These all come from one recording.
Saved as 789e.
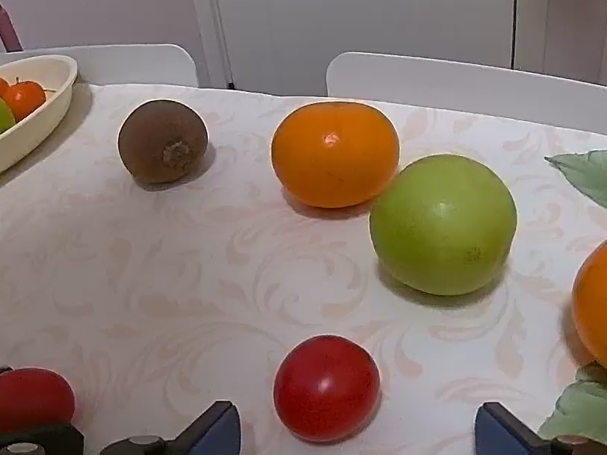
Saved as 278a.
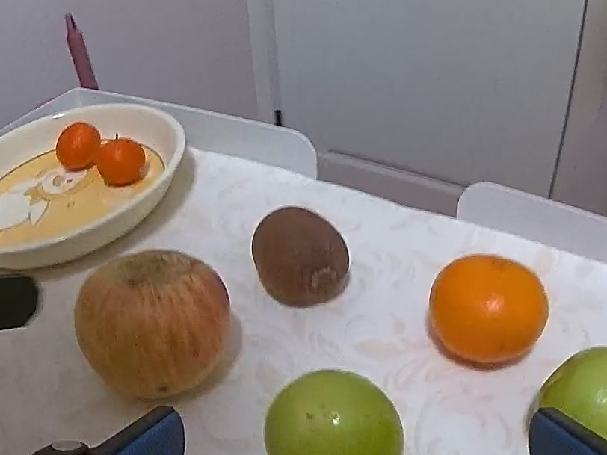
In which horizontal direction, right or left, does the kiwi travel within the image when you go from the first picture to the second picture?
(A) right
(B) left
(A)
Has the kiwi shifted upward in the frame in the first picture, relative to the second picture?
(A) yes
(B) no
(A)
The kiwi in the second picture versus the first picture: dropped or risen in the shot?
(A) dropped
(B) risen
(A)
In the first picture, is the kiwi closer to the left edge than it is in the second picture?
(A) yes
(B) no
(A)
